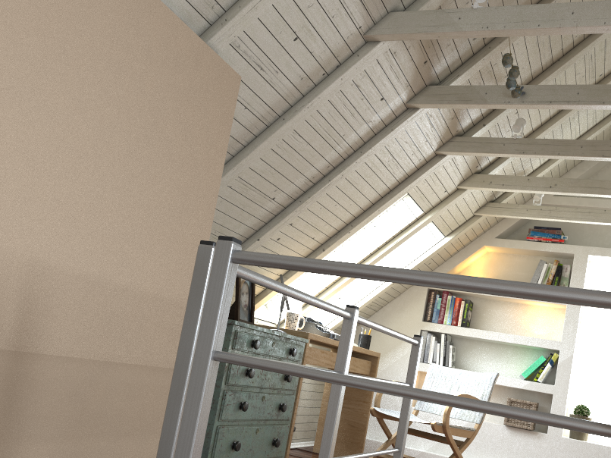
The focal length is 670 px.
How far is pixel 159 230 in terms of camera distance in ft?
6.47

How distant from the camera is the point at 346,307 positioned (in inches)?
74.7

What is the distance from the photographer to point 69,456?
66.5 inches

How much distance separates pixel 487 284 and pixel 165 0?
1.45 metres

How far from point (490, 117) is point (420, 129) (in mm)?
488

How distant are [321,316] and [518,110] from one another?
209 cm

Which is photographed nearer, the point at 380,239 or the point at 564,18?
the point at 564,18

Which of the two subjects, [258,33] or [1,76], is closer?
[1,76]

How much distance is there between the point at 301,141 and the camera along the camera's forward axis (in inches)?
115

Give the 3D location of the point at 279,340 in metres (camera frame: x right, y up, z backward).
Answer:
(-0.13, -0.55, -3.27)

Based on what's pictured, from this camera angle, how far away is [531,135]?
412cm

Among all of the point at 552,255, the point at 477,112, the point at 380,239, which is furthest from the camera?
the point at 552,255

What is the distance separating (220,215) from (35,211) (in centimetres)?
150

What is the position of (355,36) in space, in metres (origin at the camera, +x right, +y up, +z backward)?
(0.19, 0.71, -2.57)

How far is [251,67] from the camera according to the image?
241cm

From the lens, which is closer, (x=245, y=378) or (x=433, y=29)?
(x=433, y=29)

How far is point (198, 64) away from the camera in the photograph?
2096 millimetres

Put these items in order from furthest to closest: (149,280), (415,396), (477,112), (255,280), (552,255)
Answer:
(552,255), (477,112), (149,280), (255,280), (415,396)

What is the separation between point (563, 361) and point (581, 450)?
63 cm

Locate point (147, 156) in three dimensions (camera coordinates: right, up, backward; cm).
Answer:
(-44, 20, -190)

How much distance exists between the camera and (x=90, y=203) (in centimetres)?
172

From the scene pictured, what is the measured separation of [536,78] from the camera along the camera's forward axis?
11.7ft

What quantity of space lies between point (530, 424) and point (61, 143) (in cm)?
407
